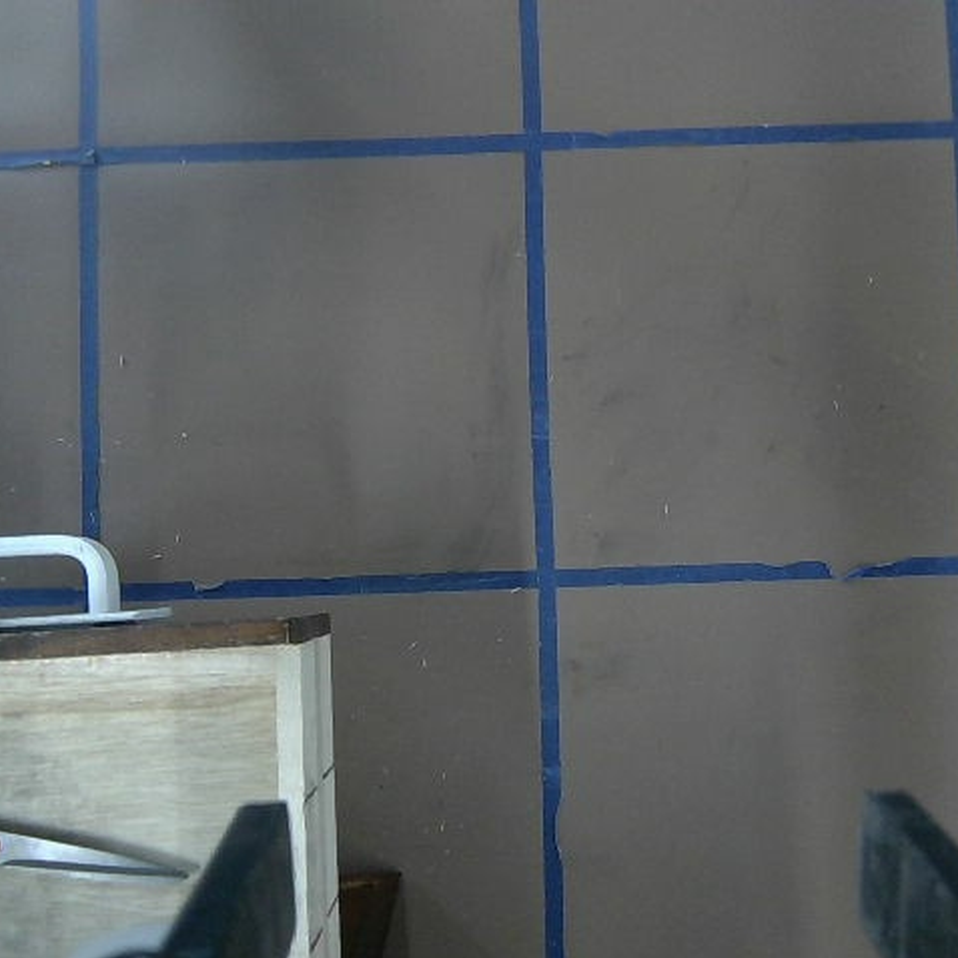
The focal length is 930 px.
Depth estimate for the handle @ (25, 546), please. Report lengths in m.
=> 0.350 m.
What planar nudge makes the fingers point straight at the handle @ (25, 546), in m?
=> 0.192 m to the left and 0.015 m up.
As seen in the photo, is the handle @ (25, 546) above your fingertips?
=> Yes.
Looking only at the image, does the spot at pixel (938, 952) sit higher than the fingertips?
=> No.
